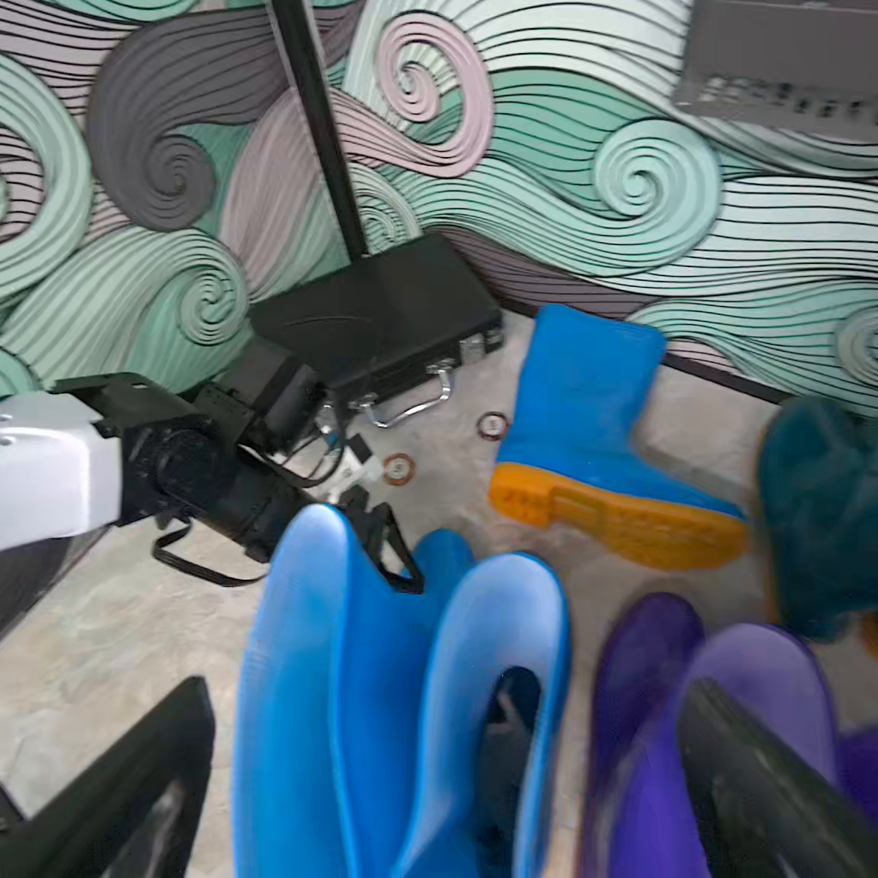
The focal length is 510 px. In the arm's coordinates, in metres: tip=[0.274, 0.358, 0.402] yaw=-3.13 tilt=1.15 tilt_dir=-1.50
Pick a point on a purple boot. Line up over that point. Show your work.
Purple boot: at (753, 676)
Going straight down, the gripper lands at: (505, 825)
Offset right in the picture ≈ 0.107 m
Offset up in the picture ≈ 0.034 m
Picture right, in the arm's axes = (cos(yaw), sin(yaw)) = (cos(-3.13), sin(-3.13)) = (-1.000, -0.012)
Picture up, in the arm's axes = (-sin(yaw), cos(yaw)) = (0.012, -1.000)
Move = offset right * picture right + offset up * picture up = 0.107 * (-1.000, -0.012) + 0.034 * (0.012, -1.000) = (-0.107, -0.035) m
Goal = tip + move = (0.274, 0.358) + (-0.107, -0.035) = (0.167, 0.323) m
Length of the move = sqrt((-0.107)^2 + (-0.035)^2) = 0.113 m
Lined up before moving (within 0.02 m)? 0.113 >= 0.02, so no
